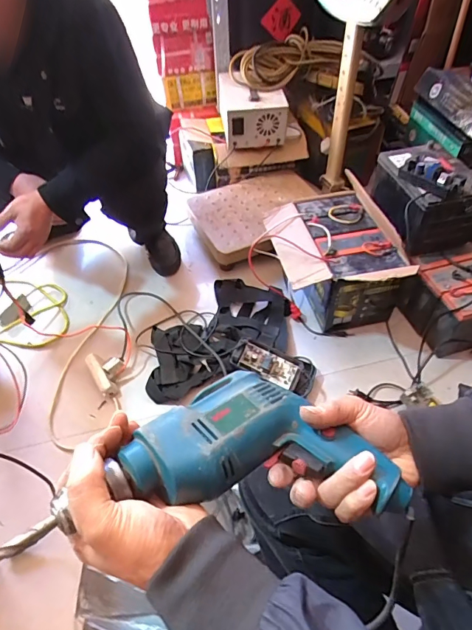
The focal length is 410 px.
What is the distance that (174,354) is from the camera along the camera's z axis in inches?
39.91

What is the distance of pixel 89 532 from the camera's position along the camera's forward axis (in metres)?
0.27

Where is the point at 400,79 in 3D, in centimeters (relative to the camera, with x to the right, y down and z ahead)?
(59.7, -85.4, 148.5)

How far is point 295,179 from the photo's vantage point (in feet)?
4.59

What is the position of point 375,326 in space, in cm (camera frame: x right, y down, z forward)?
(38.0, 3.1, 111.5)

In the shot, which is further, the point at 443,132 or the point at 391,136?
the point at 391,136

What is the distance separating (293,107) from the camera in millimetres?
1422

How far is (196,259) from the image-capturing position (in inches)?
53.45

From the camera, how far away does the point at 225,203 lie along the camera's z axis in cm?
131.0

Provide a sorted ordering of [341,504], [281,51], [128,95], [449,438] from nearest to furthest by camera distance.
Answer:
1. [341,504]
2. [449,438]
3. [128,95]
4. [281,51]

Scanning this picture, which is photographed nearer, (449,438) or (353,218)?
(449,438)

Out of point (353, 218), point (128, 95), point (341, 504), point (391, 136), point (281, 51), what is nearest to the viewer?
point (341, 504)

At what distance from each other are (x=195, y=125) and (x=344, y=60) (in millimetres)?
497

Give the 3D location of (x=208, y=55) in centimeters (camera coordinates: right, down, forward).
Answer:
(-8.9, -83.6, 132.3)

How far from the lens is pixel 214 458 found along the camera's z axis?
0.32 metres

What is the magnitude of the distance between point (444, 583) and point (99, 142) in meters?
0.96

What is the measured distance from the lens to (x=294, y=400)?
1.250 feet

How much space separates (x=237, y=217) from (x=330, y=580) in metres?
0.99

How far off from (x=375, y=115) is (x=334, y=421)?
4.103 ft

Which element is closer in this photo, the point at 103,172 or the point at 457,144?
the point at 103,172

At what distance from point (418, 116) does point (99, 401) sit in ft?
3.97

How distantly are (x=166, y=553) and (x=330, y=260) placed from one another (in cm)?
81.2

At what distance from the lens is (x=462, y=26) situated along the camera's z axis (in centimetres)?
146.7
